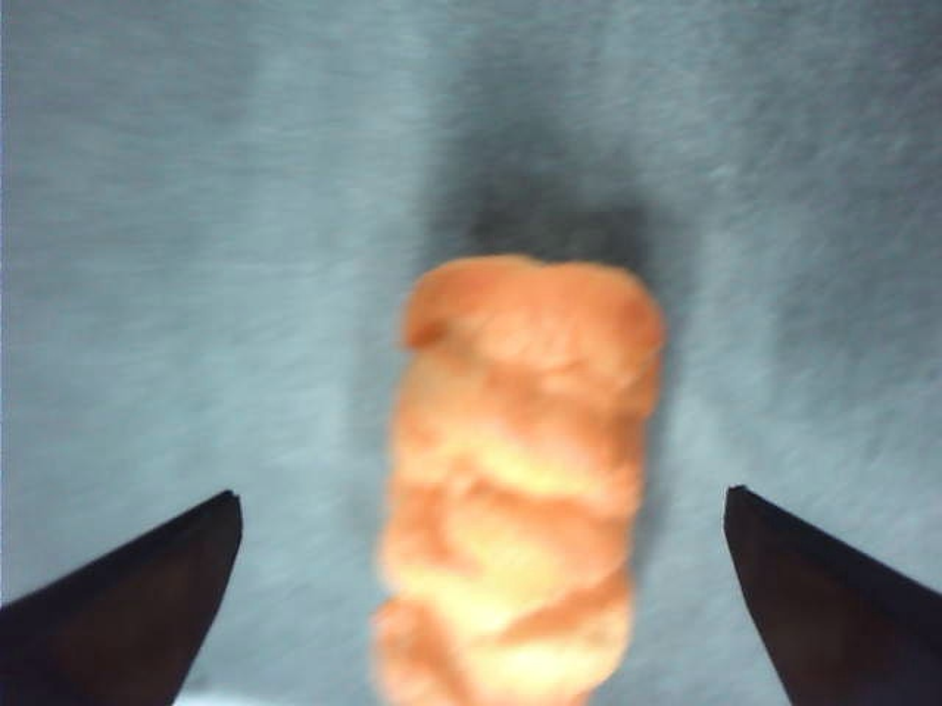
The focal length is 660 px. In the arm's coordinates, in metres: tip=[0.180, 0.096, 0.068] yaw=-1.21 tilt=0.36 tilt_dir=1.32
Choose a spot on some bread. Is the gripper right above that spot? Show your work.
Bread: at (527, 396)
Where the gripper would land: (507, 484)
Gap right in the picture ~ 0.004 m
Gap up in the picture ~ 0.019 m
Picture right, in the arm's axes = (cos(yaw), sin(yaw)) = (cos(-1.21), sin(-1.21)) = (0.353, -0.936)
Picture up, in the arm's axes = (-sin(yaw), cos(yaw)) = (0.936, 0.353)
Move = gap right * picture right + gap up * picture up = 0.004 * (0.353, -0.936) + 0.019 * (0.936, 0.353) = (0.019, 0.003) m
Target = tip + move = (0.180, 0.096) + (0.019, 0.003) = (0.199, 0.099) m
Distance to move = sqrt(0.019**2 + 0.003**2) = 0.019 m
Lined up (within 0.02 m)? 0.019 < 0.02, so yes
